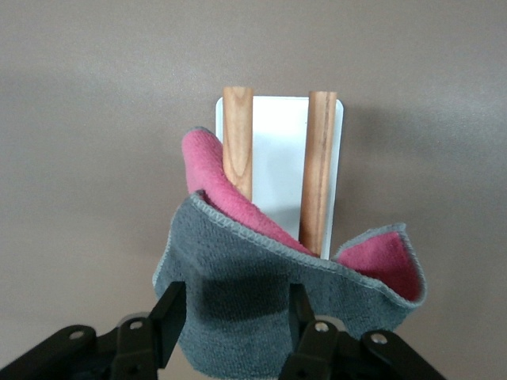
Q: For my lab report, what is the width of the sticks seen at x=238, y=142?
A: 14 mm
Q: distance camera the sticks seen at x=238, y=142
A: 144 mm
Q: Where along the depth axis is the cloth seen at x=269, y=312, counting from the camera?
A: 157 mm
Q: How long is it, the sticks seen at x=238, y=142?
A: 47 mm
